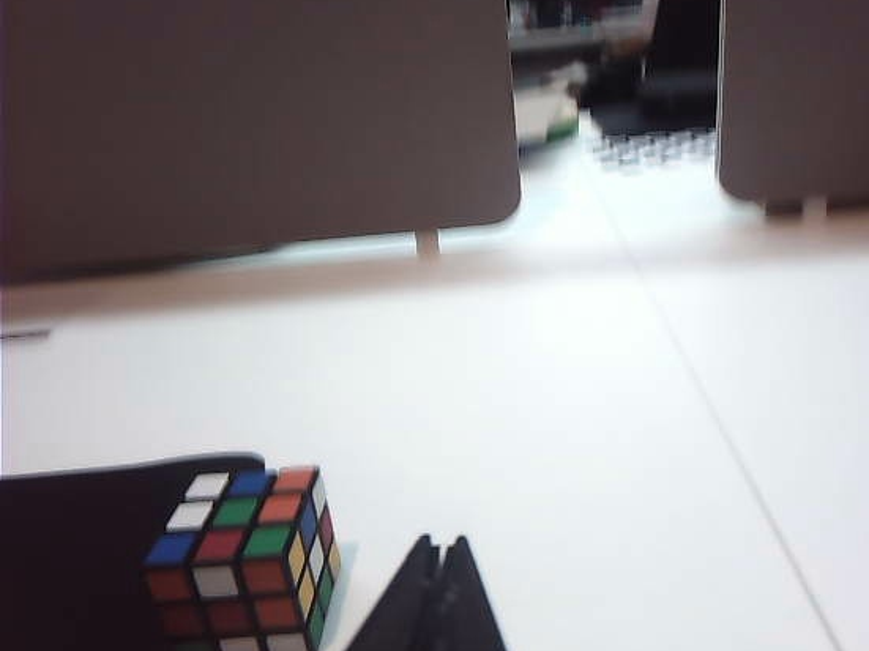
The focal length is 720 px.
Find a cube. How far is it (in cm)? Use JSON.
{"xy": [243, 563], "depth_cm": 27.5}
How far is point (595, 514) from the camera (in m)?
0.364
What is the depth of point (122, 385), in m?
0.535
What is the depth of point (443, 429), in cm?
44.7
